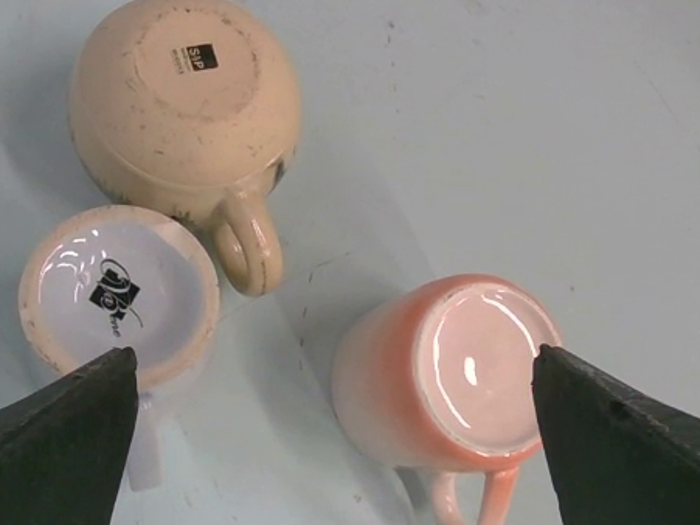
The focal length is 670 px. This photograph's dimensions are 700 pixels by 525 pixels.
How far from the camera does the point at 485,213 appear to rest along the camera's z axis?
15.61 inches

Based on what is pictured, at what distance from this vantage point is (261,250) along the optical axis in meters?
0.286

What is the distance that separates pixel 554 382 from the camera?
0.135 metres

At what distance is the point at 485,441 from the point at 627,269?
0.207 m

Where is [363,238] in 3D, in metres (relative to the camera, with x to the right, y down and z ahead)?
(0.007, -0.013, 0.367)

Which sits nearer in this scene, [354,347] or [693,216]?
[354,347]

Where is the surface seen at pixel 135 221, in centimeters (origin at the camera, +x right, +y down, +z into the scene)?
(-7.6, -1.4, 23.6)

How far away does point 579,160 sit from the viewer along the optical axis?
42.9 cm

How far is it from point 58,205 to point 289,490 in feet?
0.581

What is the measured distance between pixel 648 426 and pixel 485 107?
1.122 feet

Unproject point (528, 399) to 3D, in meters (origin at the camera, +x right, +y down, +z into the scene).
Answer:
(0.074, 0.057, 0.276)

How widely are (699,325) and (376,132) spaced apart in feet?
0.793

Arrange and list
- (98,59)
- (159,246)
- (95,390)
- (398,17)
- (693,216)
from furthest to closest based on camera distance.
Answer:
(693,216)
(398,17)
(98,59)
(159,246)
(95,390)

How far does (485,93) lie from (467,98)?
1.3cm

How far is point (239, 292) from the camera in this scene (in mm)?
312

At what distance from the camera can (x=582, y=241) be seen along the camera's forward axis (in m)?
0.414

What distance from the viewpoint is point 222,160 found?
0.883 ft

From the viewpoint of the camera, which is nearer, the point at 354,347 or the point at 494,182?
the point at 354,347

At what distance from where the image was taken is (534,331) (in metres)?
0.285

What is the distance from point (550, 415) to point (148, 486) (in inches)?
8.68

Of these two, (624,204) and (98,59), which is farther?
(624,204)

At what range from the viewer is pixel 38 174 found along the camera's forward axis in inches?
12.63

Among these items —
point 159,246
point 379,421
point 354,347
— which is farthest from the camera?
point 354,347
